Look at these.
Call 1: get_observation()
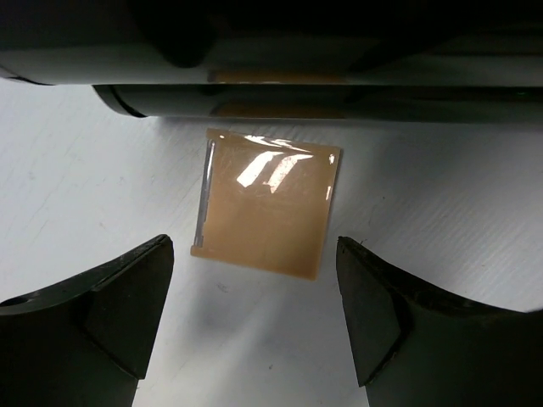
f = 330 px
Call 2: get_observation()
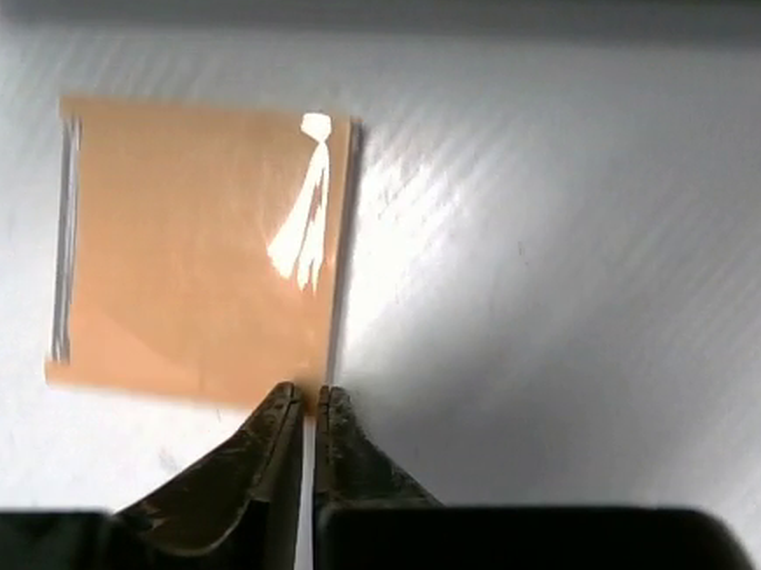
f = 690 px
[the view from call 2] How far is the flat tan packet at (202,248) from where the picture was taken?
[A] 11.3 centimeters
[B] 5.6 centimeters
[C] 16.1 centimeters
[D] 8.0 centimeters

[C]

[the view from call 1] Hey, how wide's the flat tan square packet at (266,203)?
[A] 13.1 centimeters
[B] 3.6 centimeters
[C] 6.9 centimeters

[C]

